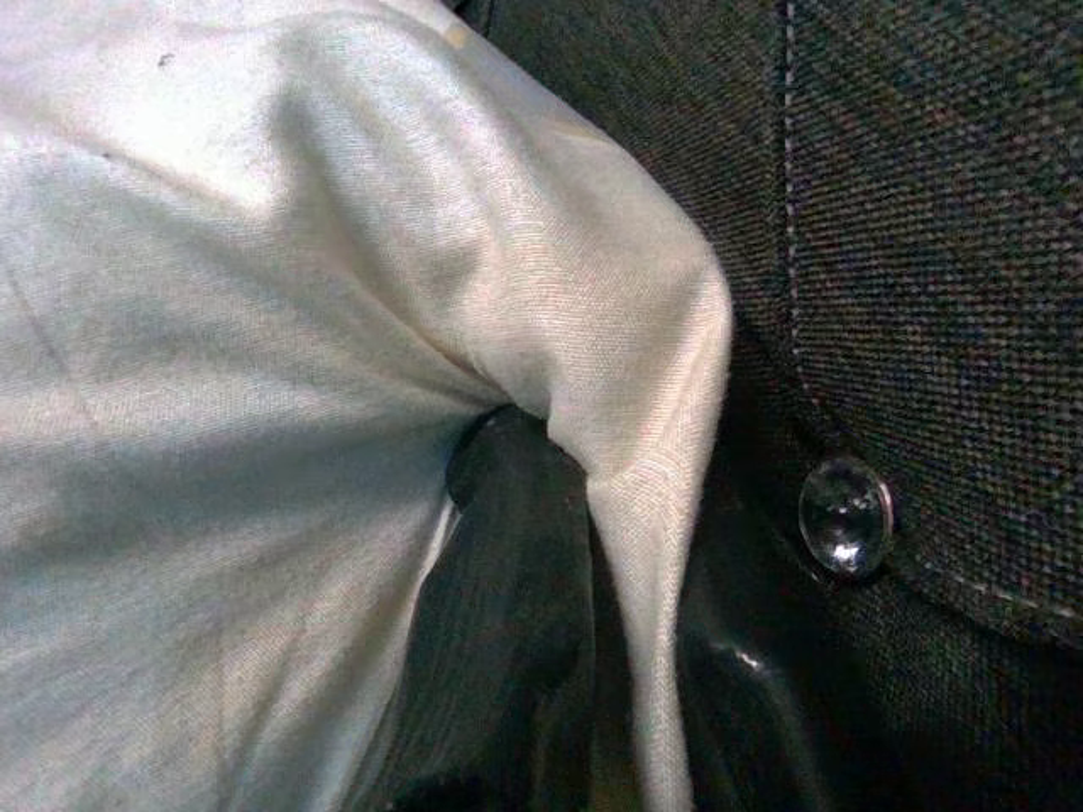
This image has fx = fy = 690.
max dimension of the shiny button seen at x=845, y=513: 14 mm
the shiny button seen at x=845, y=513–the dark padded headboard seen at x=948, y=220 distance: 32 mm
